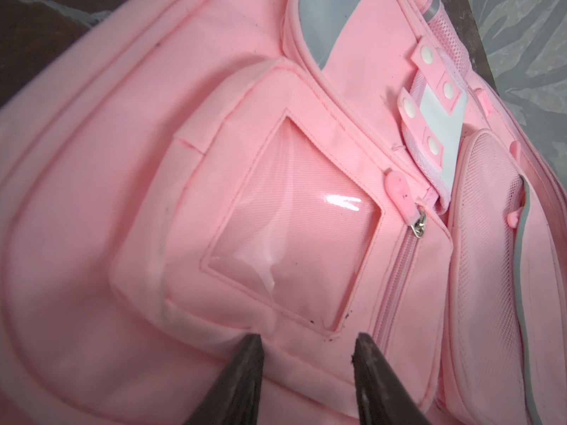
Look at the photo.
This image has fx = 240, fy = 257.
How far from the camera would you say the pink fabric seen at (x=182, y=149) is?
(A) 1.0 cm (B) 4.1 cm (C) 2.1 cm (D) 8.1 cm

D

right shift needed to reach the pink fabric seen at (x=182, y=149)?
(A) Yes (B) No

B

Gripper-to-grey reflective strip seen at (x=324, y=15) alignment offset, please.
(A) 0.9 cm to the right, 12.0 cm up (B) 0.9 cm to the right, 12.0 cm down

A

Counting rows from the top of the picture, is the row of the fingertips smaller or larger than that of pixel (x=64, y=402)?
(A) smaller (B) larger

A

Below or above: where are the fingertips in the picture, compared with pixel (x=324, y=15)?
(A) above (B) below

B

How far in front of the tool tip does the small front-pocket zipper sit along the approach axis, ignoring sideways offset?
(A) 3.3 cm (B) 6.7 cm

B

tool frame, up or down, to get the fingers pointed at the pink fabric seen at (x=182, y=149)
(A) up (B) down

A

